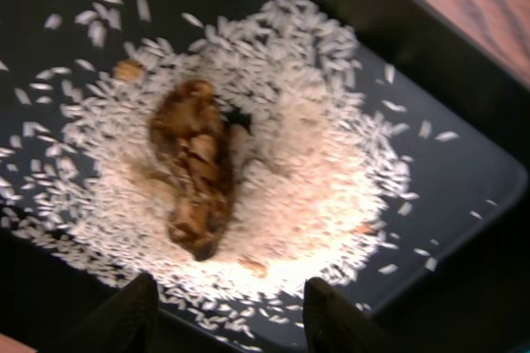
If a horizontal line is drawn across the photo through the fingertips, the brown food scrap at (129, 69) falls above it.
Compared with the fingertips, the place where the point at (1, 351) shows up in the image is lower.
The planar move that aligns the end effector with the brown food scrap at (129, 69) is 0.04 metres to the left and 0.06 metres up.
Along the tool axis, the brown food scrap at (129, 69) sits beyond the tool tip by 0.06 metres.
